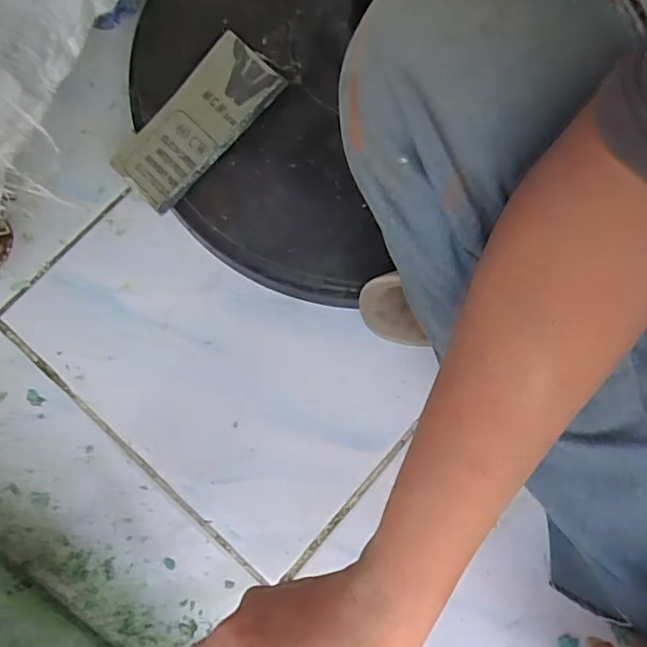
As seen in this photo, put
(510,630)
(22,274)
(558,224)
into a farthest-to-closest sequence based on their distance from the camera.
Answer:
(22,274)
(510,630)
(558,224)

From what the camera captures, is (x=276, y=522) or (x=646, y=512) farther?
(x=276, y=522)

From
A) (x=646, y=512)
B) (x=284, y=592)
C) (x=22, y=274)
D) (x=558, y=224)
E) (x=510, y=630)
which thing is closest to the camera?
(x=558, y=224)

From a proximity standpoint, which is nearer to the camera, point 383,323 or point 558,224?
point 558,224

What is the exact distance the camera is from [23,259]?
44.6cm

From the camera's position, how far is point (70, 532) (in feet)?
1.31

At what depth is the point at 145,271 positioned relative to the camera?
442 mm

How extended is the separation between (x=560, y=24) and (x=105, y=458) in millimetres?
394

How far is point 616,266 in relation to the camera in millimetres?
217

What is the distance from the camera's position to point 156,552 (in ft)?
1.30

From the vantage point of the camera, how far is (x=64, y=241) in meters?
0.45

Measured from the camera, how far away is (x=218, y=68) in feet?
1.37

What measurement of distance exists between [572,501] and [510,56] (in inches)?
10.00

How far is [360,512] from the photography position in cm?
40.1

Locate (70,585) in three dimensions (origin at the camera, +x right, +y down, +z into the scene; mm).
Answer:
(-182, 188, 392)

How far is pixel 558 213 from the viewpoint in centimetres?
21.6

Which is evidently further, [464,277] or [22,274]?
[22,274]

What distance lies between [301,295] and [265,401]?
86 millimetres

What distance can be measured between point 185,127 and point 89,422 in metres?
0.24

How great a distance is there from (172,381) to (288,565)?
0.16 m

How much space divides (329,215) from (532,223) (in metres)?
0.20

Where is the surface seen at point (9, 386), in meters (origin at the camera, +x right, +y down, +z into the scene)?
(-0.244, 0.049, 0.424)

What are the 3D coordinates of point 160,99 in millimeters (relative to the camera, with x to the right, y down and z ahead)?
(-131, -180, 436)
